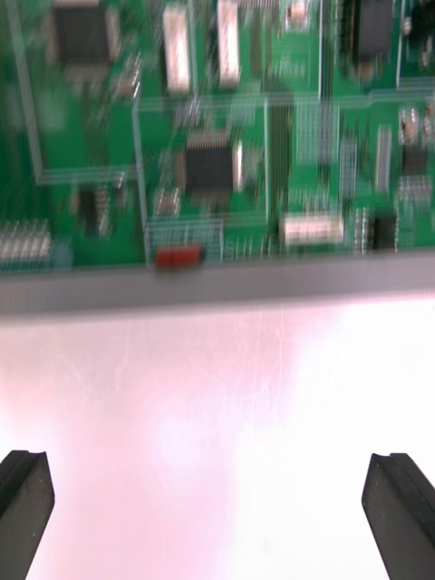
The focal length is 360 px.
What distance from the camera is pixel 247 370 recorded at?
0.748ft

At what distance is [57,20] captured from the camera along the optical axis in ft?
0.21

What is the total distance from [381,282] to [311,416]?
177mm

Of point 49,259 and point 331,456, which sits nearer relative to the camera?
point 49,259

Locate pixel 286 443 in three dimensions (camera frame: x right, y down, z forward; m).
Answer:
(0.050, 0.102, 0.238)

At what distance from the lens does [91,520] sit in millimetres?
239

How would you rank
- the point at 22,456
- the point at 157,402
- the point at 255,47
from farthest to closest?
the point at 157,402 > the point at 22,456 > the point at 255,47

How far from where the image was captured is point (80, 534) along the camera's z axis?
0.24 m

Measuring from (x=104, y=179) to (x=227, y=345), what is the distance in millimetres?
166

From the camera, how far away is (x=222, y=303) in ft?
0.27

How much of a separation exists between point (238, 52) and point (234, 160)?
0.02 metres

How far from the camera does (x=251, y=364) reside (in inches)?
8.95

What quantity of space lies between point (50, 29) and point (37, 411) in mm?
222

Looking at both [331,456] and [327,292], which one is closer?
[327,292]

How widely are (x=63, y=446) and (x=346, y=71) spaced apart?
9.86 inches

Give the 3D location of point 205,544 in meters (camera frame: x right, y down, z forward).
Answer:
(-0.005, 0.178, 0.247)

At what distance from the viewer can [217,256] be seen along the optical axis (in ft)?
0.26

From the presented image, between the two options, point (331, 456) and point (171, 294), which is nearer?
point (171, 294)

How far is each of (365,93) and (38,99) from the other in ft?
0.21

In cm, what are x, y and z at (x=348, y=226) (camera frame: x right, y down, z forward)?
(3.0, -1.4, 7.8)

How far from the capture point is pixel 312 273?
0.08 m

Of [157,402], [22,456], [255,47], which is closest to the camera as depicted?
[255,47]

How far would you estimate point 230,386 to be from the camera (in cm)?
23.0
